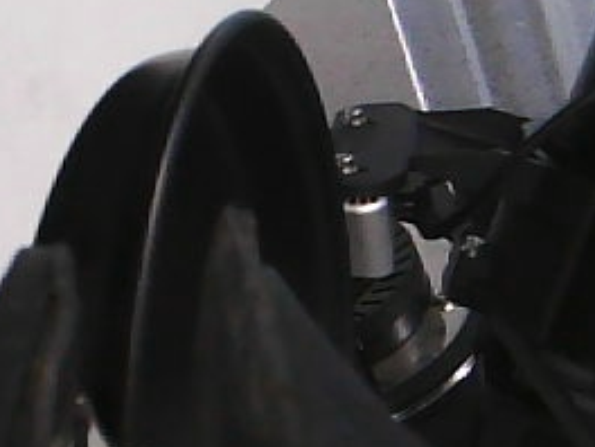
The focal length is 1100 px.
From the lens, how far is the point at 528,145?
328 millimetres

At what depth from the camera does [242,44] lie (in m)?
0.22

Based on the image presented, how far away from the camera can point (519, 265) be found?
0.33m

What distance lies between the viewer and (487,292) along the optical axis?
340 millimetres

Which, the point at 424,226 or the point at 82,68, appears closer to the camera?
the point at 424,226

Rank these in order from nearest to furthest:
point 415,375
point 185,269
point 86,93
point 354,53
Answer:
point 185,269 < point 415,375 < point 86,93 < point 354,53

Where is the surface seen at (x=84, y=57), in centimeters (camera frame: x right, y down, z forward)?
(-16.0, -12.4, 81.9)

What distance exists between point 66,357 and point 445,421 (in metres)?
0.43

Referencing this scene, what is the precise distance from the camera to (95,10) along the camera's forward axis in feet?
2.71

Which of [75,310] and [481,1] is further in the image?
[481,1]

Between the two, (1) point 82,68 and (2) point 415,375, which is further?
(1) point 82,68

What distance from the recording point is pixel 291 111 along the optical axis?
245 millimetres

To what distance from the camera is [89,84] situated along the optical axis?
0.82m

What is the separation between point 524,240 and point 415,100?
0.48m

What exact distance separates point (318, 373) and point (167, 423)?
0.259 ft

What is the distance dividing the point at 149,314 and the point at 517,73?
65.8 cm

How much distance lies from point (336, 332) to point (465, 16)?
0.65 meters

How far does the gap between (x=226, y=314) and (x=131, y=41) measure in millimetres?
780

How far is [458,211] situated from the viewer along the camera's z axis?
0.33 m

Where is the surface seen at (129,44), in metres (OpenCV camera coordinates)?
(-0.132, -0.141, 0.861)

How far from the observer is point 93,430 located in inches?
5.70

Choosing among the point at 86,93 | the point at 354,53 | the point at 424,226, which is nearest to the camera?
the point at 424,226

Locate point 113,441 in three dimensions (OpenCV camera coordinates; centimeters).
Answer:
(-2.5, 2.9, 15.2)
